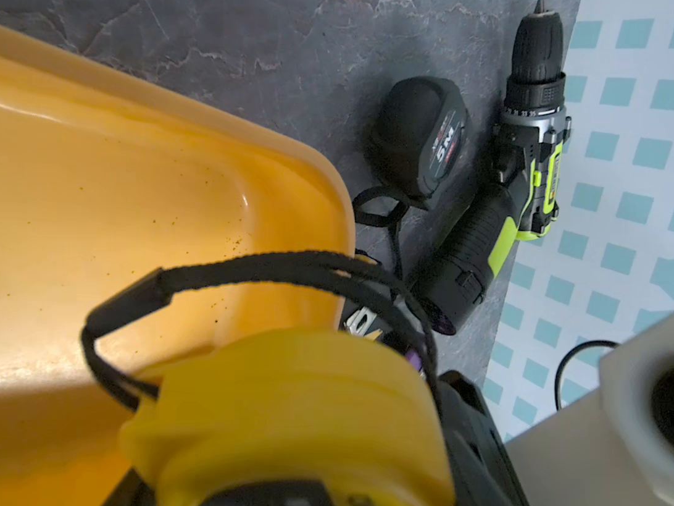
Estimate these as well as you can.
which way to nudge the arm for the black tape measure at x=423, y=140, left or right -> Right
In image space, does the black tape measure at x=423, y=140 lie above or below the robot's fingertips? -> Above
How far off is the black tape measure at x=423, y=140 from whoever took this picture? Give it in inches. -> ~9 inches
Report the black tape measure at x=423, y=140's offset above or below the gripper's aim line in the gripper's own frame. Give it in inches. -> 1 inch up
